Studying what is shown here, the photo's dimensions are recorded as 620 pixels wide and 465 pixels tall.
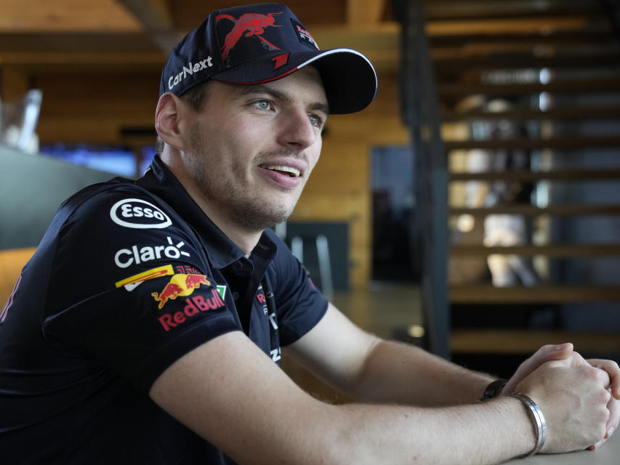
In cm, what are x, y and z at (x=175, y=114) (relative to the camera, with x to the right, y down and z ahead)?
(-25, -22, 116)

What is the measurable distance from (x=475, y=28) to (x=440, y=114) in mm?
3369

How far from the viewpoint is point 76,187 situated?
2.26 meters

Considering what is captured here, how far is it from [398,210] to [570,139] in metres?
6.17

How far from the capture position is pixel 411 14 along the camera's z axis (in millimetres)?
4166

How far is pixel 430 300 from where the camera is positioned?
309cm

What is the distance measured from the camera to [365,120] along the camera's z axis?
9114 millimetres

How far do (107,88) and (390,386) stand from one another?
8.76 m

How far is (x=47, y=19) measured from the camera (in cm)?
579

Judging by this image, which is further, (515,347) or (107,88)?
(107,88)

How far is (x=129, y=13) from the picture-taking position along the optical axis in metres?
5.16

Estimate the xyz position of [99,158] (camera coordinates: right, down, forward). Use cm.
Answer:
(-319, -112, 938)

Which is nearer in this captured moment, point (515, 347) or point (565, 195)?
point (515, 347)

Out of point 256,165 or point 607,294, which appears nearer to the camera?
point 256,165

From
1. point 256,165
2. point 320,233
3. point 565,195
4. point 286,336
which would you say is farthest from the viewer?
point 320,233

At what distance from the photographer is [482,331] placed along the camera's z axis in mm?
3128

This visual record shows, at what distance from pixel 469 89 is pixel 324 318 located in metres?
2.99

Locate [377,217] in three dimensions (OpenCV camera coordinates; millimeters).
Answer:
(1082, -238, 9860)

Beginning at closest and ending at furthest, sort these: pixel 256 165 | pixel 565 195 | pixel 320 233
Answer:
pixel 256 165 → pixel 565 195 → pixel 320 233

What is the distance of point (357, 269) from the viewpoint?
9287 millimetres

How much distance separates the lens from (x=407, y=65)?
4400 millimetres

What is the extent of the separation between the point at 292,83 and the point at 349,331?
0.62 metres

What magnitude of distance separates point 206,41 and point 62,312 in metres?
0.53
